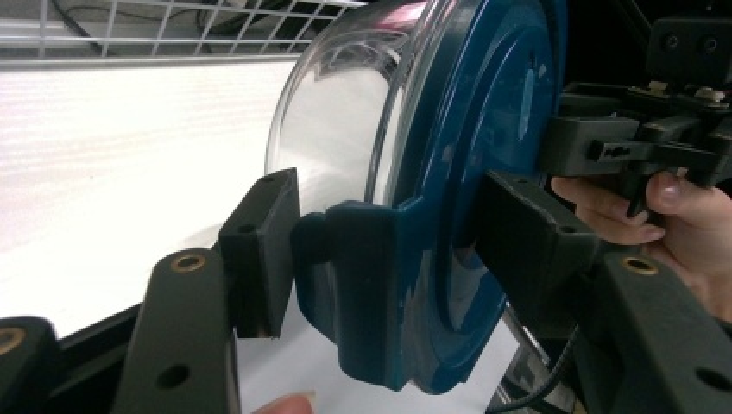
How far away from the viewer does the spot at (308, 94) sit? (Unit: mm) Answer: 143
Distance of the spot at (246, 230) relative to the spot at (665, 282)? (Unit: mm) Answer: 81
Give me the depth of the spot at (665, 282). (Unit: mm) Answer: 67
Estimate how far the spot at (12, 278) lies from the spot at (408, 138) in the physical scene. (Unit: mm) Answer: 323
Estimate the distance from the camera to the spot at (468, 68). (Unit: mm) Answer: 91
